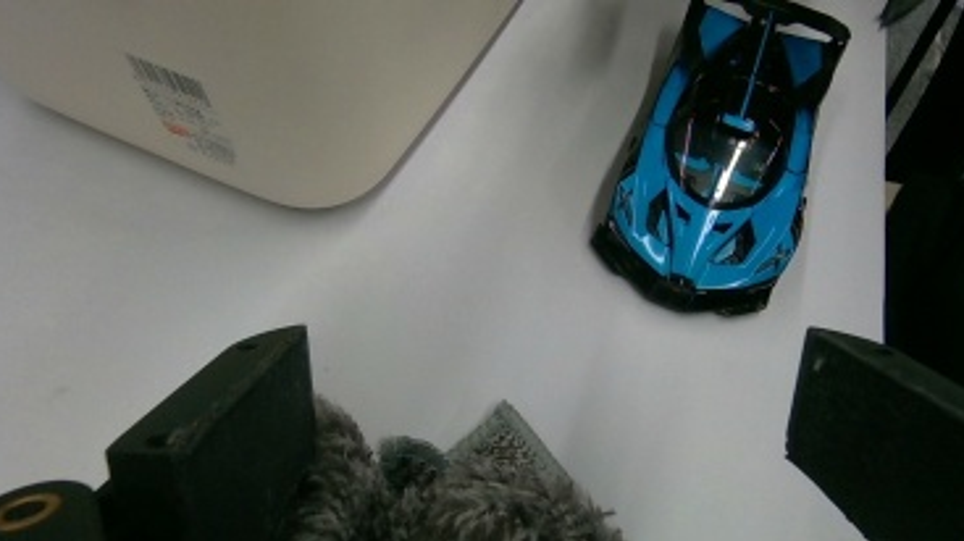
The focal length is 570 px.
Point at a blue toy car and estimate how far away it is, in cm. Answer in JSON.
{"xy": [697, 235], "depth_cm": 19.8}
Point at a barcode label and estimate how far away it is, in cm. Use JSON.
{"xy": [151, 72], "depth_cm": 16.6}
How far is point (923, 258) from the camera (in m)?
0.327
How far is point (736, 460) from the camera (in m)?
0.183
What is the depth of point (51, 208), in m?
0.208
